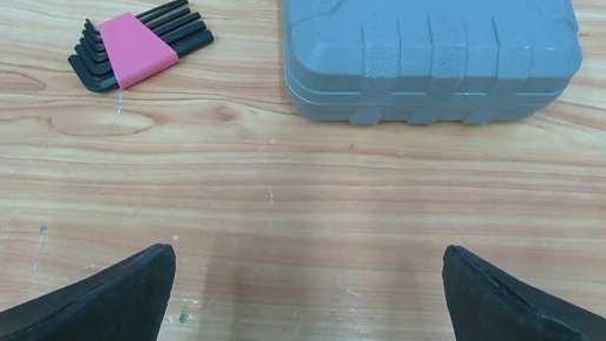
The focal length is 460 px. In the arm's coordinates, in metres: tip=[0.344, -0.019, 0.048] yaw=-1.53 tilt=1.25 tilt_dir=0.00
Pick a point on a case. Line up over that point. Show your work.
Case: pixel (421, 21)
Spot straight below the gripper: (299, 279)
Offset right in the image ≈ 0.041 m
Offset up in the image ≈ 0.090 m
Image right, in the arm's axes = (cos(yaw), sin(yaw)) = (cos(-1.53), sin(-1.53)) = (0.041, -0.999)
Image up, in the arm's axes = (-sin(yaw), cos(yaw)) = (0.999, 0.041)
Move = offset right × image right + offset up × image up = 0.041 × (0.041, -0.999) + 0.090 × (0.999, 0.041) = (0.092, -0.037) m
New position = tip + move = (0.344, -0.019) + (0.092, -0.037) = (0.436, -0.056) m
Distance to move = √(0.092² + (-0.037)²) = 0.099 m
Lined up before moving (within 0.02 m)? 0.099 ≥ 0.02, so no
